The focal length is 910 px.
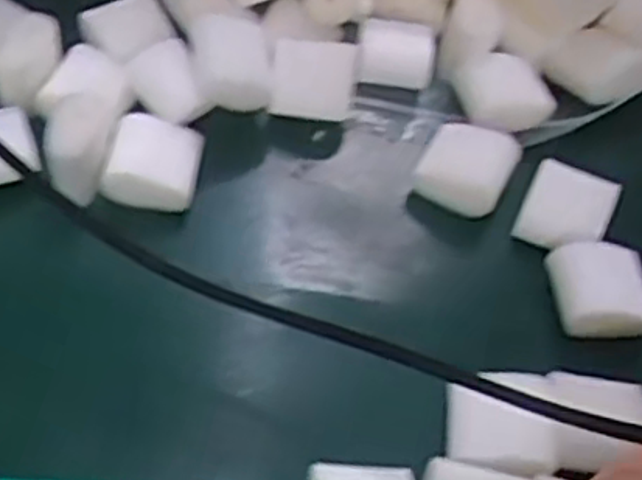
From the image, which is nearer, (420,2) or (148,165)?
(148,165)

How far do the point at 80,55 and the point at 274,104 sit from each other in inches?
3.45

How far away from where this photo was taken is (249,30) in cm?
40.2

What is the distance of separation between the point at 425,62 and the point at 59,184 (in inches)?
7.00

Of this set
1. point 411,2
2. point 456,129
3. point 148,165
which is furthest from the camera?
point 411,2

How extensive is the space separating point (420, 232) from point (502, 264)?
37 millimetres

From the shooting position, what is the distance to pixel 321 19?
0.429m

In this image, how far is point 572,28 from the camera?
1.466 feet

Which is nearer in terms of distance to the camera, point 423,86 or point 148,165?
point 148,165

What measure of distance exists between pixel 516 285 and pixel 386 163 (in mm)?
78

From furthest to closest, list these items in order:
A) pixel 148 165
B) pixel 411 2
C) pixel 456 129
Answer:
pixel 411 2, pixel 456 129, pixel 148 165

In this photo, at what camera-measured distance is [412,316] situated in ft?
1.271

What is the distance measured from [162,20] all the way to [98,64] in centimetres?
3.8

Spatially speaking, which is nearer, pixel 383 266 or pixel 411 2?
pixel 383 266

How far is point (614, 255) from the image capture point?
37.5 cm

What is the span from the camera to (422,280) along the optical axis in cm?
39.1

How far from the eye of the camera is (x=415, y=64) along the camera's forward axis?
42.9 cm

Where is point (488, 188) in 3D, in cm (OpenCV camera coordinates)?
(7.3, -2.2, 40.3)

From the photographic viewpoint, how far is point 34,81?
0.391m

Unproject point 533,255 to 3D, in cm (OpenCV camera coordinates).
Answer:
(8.9, 0.7, 39.1)

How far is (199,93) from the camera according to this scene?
40.0 cm

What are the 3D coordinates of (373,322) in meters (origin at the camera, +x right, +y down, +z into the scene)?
(0.022, 0.035, 0.388)

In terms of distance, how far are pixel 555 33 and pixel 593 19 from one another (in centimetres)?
1.8
